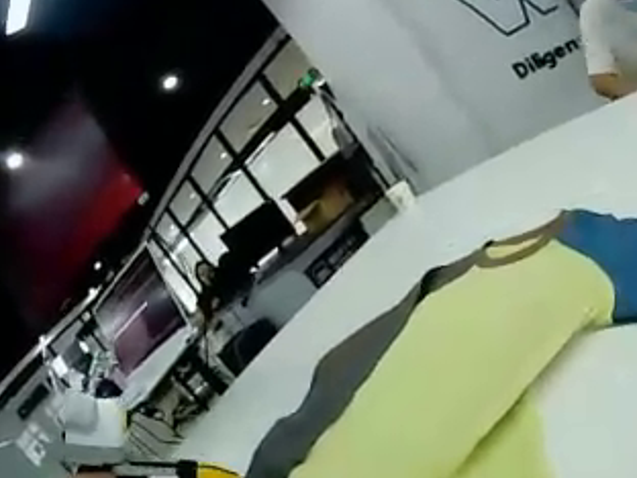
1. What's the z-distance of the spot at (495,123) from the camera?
It's about 104.0 inches away.
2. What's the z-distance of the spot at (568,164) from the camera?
It's about 25.2 inches away.
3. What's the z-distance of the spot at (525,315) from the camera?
It's about 13.1 inches away.
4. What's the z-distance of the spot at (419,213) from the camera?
It's about 43.5 inches away.
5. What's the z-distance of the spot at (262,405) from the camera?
It's about 24.3 inches away.
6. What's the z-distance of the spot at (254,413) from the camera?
It's about 24.0 inches away.
